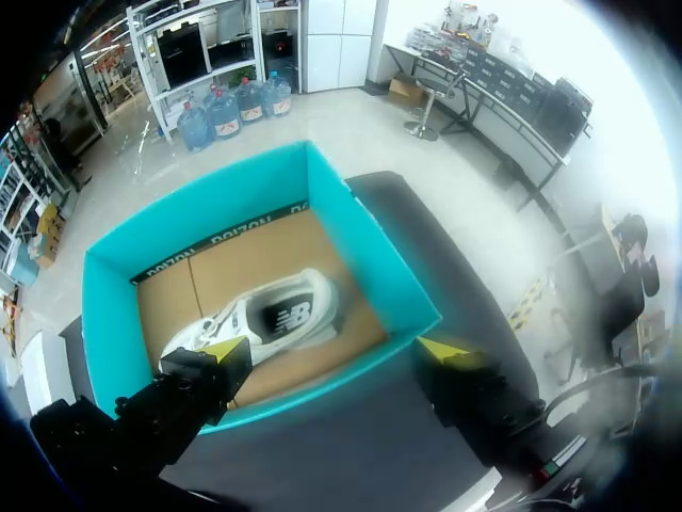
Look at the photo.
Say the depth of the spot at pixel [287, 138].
approx. 173.5 centimetres
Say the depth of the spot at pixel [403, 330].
approx. 26.8 centimetres
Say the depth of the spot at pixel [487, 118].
approx. 178.0 centimetres
